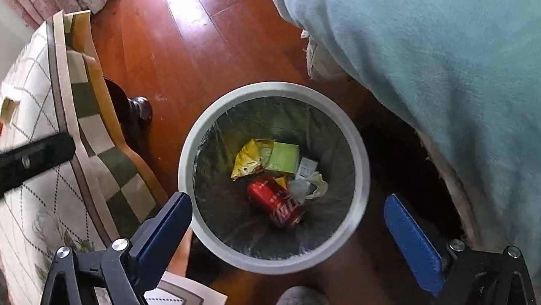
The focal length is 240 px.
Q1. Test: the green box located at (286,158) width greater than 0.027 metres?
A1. yes

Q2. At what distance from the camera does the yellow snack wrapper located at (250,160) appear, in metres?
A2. Maybe 0.402 metres.

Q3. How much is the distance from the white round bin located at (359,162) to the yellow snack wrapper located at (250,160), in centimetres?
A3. That's roughly 19.9 centimetres.

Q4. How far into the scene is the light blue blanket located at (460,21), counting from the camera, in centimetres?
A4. Around 5.9 centimetres.

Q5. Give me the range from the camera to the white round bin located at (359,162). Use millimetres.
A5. The white round bin located at (359,162) sits about 275 millimetres away.

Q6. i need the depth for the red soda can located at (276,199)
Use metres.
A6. Close to 0.406 metres.

